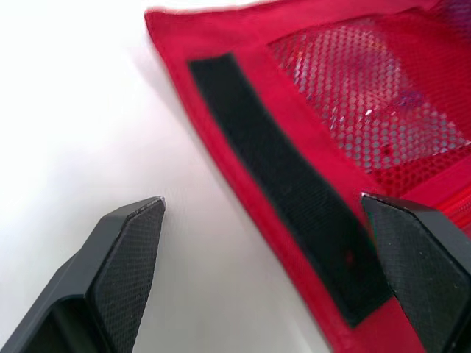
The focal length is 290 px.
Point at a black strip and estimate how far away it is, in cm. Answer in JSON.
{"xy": [287, 221], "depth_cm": 10.2}
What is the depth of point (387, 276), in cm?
8.5
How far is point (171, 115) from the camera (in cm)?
11.8
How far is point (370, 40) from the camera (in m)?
0.150
